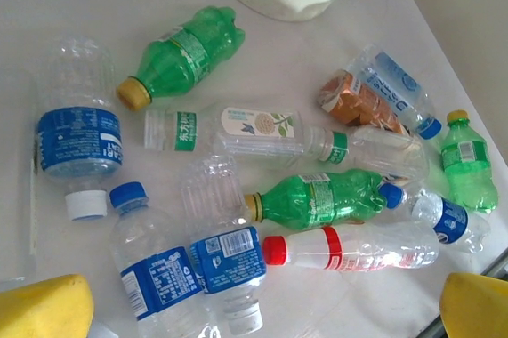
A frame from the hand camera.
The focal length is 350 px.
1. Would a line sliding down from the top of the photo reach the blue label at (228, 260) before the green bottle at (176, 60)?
no
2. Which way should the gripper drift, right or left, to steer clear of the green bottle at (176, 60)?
right
